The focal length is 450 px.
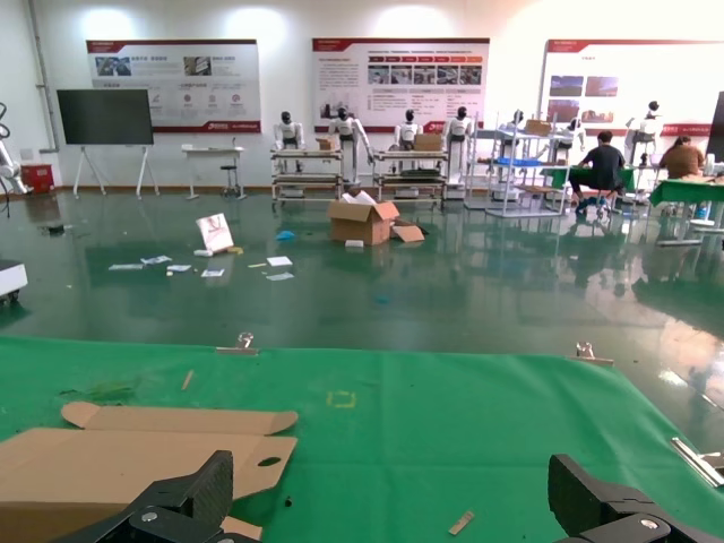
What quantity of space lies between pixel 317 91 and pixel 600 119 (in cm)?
440.8

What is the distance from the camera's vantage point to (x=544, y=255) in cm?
470.8

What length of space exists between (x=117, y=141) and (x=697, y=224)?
8490 millimetres

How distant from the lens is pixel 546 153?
6765 mm

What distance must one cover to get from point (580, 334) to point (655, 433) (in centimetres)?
260.9

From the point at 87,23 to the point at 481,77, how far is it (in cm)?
609.9

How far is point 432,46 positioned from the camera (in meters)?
6.819

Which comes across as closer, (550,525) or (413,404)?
(550,525)

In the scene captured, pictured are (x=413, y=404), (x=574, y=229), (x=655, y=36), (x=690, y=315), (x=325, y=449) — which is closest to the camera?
(x=325, y=449)

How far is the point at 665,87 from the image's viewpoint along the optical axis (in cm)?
649.4

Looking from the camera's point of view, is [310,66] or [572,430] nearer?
[572,430]

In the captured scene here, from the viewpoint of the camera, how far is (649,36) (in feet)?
21.297

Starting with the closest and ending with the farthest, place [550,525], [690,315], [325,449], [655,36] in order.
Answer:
[550,525], [325,449], [690,315], [655,36]

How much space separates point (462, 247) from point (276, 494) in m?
4.593

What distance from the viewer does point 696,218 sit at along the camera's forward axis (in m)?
5.757

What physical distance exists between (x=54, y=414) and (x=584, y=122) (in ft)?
25.096

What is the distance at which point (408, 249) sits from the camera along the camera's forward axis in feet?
15.573

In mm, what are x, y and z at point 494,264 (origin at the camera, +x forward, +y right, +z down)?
(4324, 1271, -99)

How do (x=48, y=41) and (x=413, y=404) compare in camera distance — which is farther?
(x=48, y=41)

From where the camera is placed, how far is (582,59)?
6.469m

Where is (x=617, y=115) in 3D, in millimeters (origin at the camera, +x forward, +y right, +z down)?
(6665, 3836, -2406)

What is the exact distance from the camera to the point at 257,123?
7.203m

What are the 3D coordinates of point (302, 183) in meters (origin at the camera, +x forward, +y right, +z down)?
(7.009, -0.977, -1.429)
